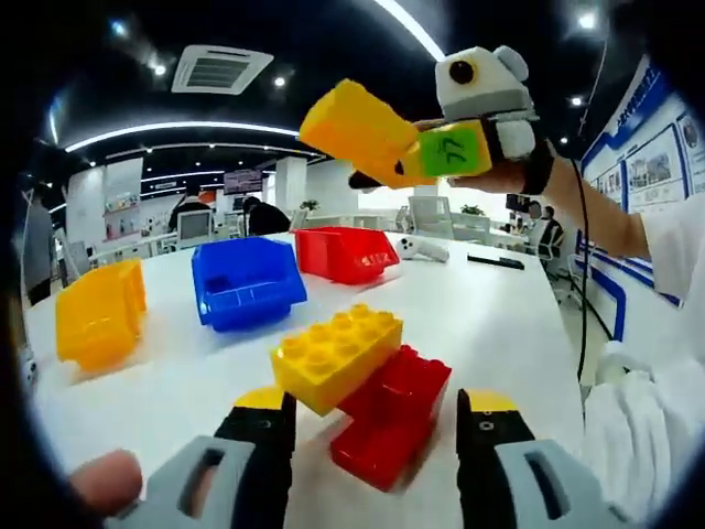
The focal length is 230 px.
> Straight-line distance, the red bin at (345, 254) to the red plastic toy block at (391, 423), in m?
0.270
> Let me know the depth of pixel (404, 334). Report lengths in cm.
22.4
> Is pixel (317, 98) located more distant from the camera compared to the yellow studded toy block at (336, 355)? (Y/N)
Y.
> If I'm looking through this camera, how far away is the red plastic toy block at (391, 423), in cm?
9.5
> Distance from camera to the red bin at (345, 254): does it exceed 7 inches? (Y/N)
Y.
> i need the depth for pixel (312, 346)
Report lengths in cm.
9.8
